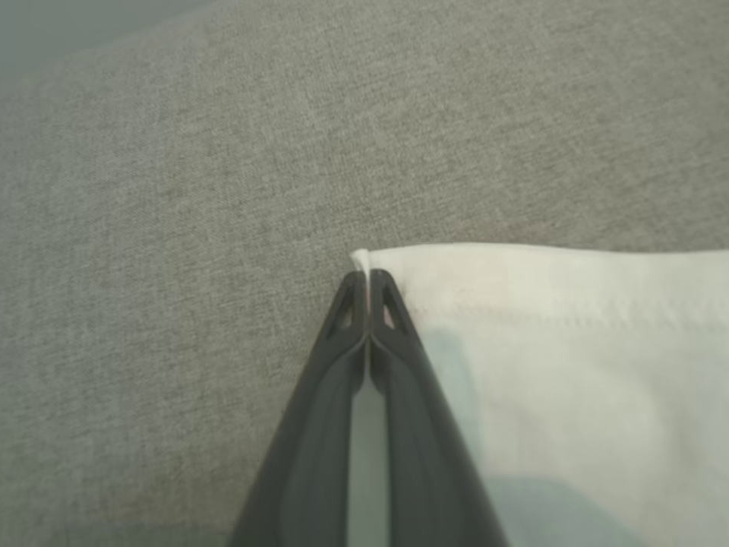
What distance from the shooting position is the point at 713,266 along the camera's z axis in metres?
0.091

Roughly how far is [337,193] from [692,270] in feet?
0.311

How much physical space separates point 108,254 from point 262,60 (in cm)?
8.6

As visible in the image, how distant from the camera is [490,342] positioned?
90 mm

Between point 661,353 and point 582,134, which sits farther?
point 582,134

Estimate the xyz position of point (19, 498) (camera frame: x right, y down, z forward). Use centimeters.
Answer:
(-9.7, 6.4, 9.8)

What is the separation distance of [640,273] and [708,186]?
0.035 m

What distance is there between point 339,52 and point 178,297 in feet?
0.326

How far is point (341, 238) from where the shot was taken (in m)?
0.107

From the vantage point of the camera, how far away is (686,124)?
0.344ft

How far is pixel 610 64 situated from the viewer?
0.114 meters

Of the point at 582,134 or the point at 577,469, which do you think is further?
the point at 582,134

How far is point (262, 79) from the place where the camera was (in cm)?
12.8

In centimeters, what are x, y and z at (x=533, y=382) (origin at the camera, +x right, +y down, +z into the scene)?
(3.9, 2.5, 8.7)

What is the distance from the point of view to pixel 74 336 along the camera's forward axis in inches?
4.25

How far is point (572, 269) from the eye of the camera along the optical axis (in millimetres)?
95
